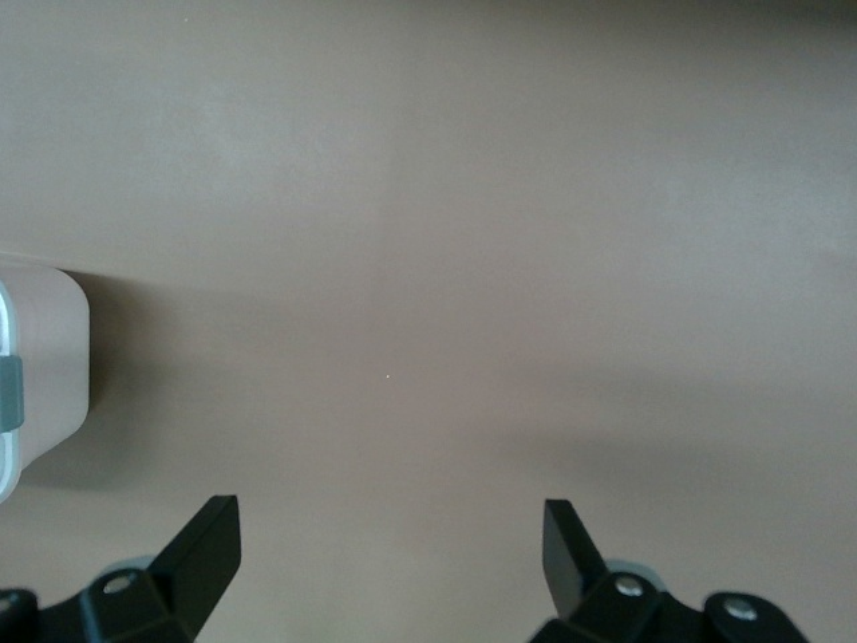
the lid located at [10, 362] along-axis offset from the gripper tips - 267 mm
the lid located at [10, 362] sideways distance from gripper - left 337 mm
